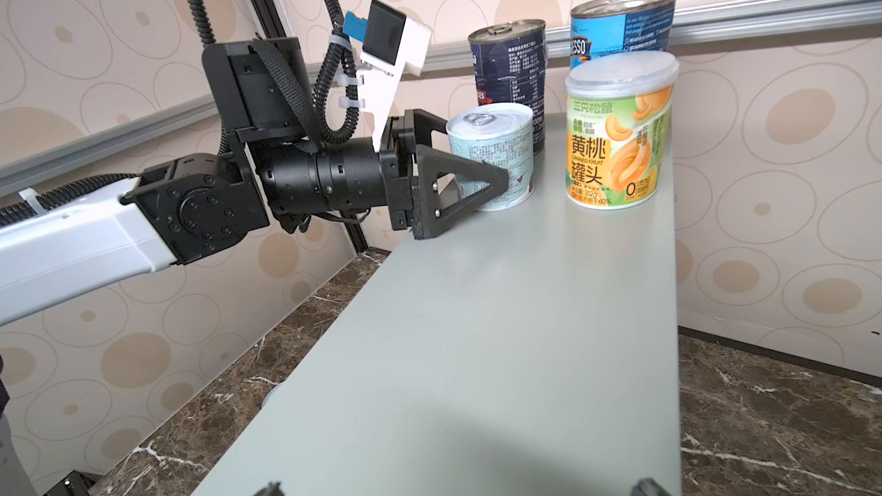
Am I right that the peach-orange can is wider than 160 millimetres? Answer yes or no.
No
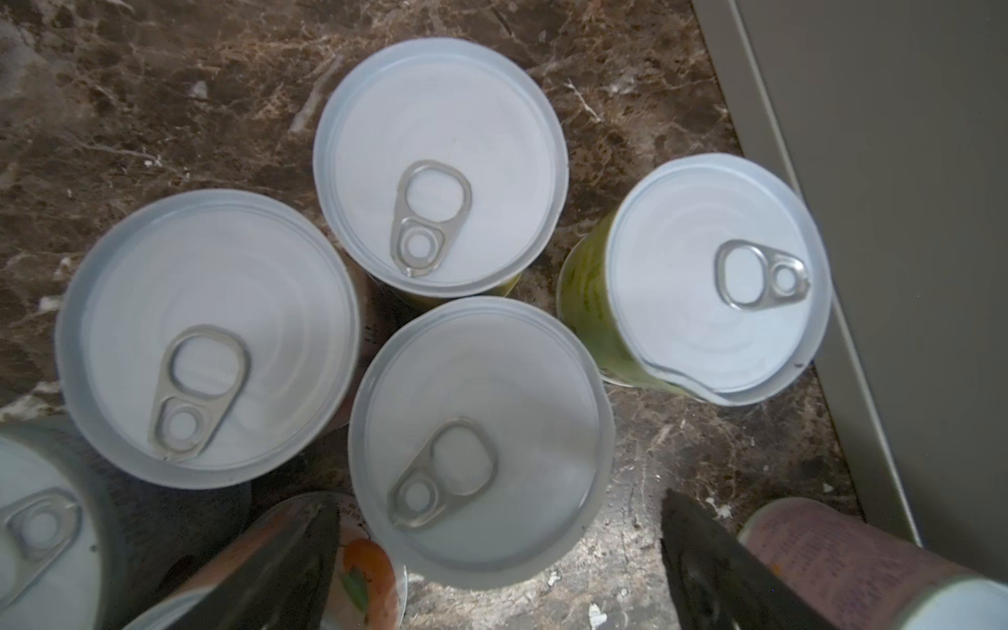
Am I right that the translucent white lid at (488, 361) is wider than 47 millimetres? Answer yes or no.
Yes
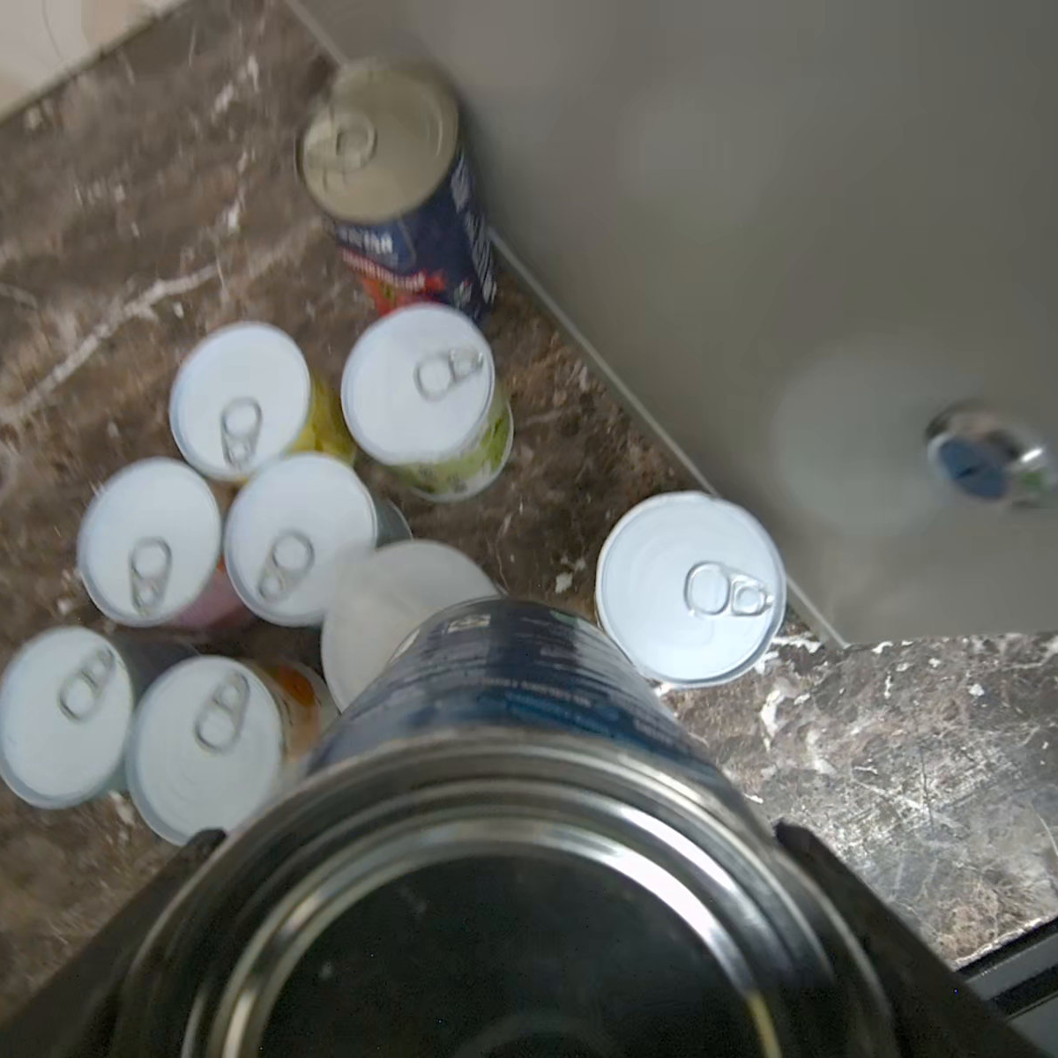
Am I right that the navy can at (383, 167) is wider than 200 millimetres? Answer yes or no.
No
